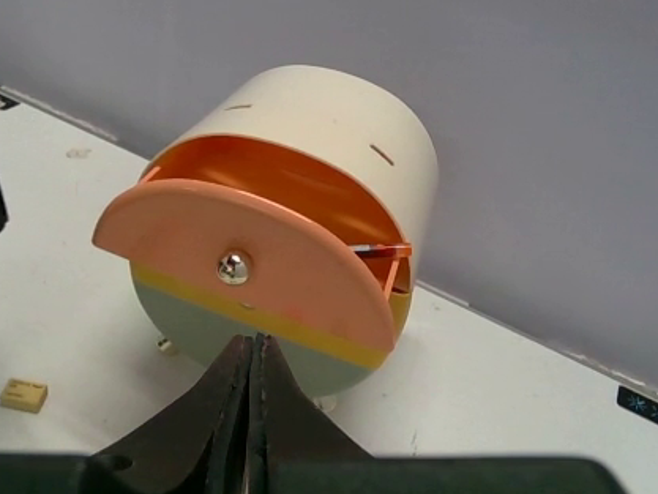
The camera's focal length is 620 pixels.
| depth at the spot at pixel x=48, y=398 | 509 mm |
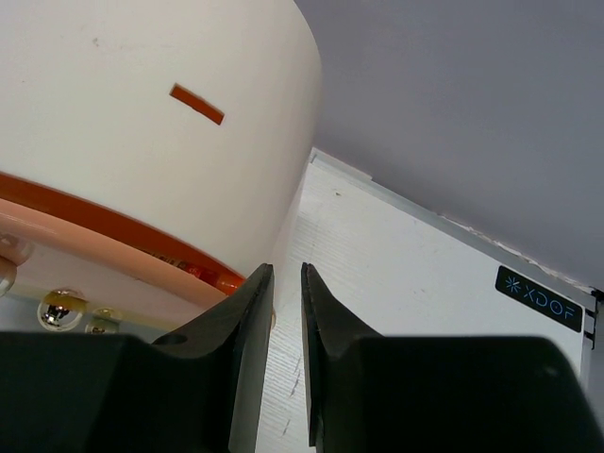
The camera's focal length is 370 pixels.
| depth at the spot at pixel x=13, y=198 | 107 mm |
